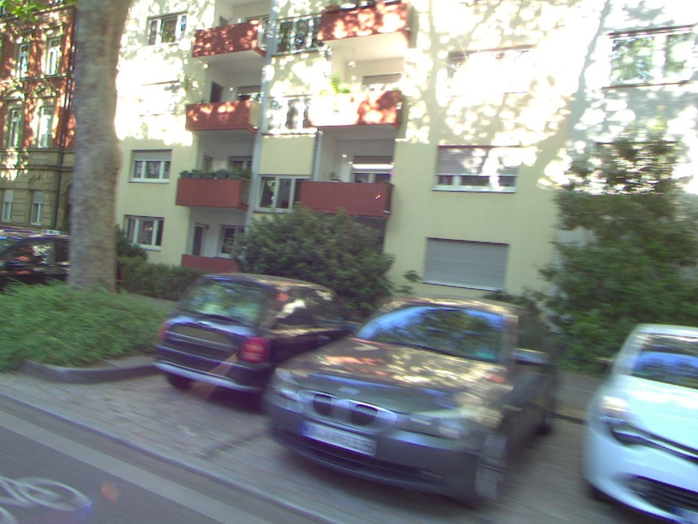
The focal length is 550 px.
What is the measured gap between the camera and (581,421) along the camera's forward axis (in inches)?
301

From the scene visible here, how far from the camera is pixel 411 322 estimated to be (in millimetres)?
6529

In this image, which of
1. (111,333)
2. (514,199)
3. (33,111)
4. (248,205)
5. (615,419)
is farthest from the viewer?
(33,111)

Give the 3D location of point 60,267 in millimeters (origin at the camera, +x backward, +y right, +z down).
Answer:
(-10239, -5578, 99)

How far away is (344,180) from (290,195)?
6.52 ft

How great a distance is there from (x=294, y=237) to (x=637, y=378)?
36.8 ft

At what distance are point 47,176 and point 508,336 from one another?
25.8 meters

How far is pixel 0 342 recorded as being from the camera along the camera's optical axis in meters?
6.42

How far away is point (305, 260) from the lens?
1462 centimetres

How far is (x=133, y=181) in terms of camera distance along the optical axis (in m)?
23.3

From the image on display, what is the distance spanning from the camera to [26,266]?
369 inches

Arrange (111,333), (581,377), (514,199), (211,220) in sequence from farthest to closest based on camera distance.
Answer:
(211,220) → (514,199) → (581,377) → (111,333)

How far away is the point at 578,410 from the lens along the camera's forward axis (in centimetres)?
821

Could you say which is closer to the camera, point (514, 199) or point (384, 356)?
point (384, 356)

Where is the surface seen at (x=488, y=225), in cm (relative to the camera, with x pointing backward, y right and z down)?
(-1644, 397, -100)

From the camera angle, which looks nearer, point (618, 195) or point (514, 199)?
point (618, 195)

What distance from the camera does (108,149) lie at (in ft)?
27.3

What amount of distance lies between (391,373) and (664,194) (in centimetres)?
1027

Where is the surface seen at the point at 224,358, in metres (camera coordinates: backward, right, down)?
(-5.59, -1.29, 0.96)

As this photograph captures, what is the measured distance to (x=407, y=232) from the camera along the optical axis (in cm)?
1751

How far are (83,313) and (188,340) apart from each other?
98.4 inches

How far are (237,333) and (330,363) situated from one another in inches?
61.7

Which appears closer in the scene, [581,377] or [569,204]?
[581,377]
